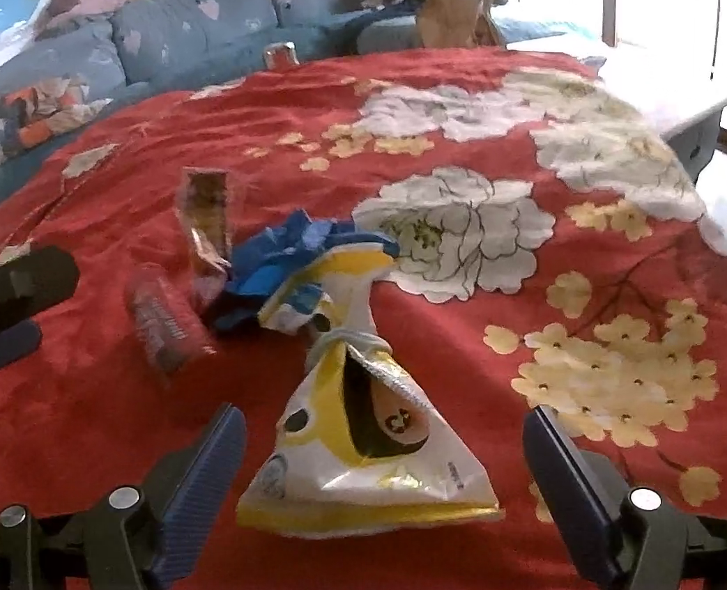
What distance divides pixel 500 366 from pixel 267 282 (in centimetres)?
9.7

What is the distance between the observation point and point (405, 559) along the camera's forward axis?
0.11 m

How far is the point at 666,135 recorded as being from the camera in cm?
63.9

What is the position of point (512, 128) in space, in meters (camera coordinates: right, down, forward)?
(0.109, -0.124, 0.286)

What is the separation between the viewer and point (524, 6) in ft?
5.76

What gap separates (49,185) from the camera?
440 millimetres

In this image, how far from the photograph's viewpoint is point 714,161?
1281 millimetres

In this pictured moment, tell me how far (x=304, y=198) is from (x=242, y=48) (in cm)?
197.9

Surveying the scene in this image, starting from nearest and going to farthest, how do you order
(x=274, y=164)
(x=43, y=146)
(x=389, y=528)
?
(x=389, y=528), (x=274, y=164), (x=43, y=146)

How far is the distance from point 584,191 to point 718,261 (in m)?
0.09

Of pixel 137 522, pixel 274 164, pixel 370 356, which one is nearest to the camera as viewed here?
pixel 137 522

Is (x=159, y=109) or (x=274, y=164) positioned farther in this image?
(x=159, y=109)

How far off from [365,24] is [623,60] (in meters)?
1.20

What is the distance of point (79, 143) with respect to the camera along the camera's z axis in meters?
0.57

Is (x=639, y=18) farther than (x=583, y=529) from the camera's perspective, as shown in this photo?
Yes

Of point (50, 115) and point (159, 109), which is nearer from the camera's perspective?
point (159, 109)

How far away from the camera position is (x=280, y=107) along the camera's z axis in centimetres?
43.4

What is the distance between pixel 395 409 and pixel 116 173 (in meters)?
0.40

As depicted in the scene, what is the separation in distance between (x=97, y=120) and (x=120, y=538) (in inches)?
75.35

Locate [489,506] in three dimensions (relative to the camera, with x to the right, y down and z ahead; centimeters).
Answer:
(3.6, 6.1, 10.8)

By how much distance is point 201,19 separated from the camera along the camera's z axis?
193.3cm

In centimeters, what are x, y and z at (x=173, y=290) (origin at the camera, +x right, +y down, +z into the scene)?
(-8.8, -0.2, 18.5)

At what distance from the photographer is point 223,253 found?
0.693 ft
